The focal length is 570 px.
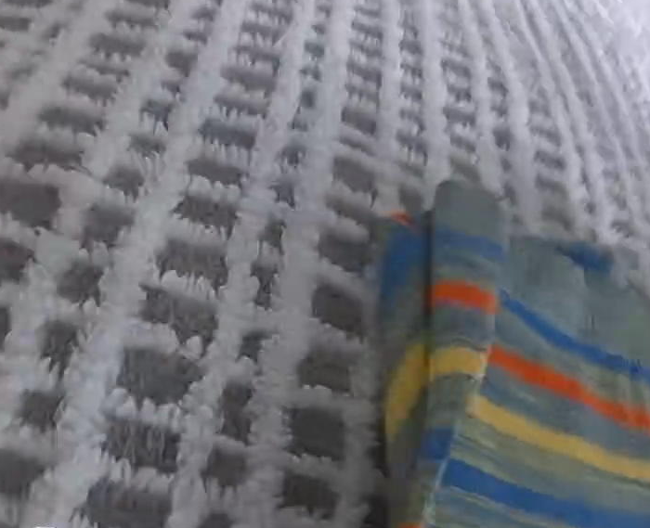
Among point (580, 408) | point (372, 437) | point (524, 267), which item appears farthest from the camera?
point (524, 267)

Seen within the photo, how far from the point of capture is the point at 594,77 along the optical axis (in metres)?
0.415

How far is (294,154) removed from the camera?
0.221 m

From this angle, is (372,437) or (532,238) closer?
(372,437)

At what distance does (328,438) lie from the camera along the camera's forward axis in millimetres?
163

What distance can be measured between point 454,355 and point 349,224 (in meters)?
0.063

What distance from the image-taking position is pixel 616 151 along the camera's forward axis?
35.2 centimetres

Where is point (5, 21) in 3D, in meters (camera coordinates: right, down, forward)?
(-0.130, -0.115, 0.209)

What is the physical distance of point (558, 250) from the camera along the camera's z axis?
0.843 ft

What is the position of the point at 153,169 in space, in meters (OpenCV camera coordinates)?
(-0.058, -0.034, 0.191)

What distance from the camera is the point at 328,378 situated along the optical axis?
0.572 ft

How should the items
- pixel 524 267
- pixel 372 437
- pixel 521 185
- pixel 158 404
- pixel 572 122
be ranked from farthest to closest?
1. pixel 572 122
2. pixel 521 185
3. pixel 524 267
4. pixel 372 437
5. pixel 158 404

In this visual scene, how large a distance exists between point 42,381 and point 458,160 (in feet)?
0.660

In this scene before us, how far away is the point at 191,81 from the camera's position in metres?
0.227

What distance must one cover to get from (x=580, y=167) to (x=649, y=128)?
0.540 ft

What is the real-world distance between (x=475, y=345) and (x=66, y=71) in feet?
0.599

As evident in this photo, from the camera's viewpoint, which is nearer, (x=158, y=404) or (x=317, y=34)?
(x=158, y=404)

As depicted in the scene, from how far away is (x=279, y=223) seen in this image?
199 millimetres

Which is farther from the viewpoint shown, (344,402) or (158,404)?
(344,402)

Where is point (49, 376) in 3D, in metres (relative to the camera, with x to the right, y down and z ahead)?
(-0.073, 0.028, 0.138)

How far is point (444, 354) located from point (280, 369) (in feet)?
0.171

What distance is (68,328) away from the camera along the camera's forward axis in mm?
148

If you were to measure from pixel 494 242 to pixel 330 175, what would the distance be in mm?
68
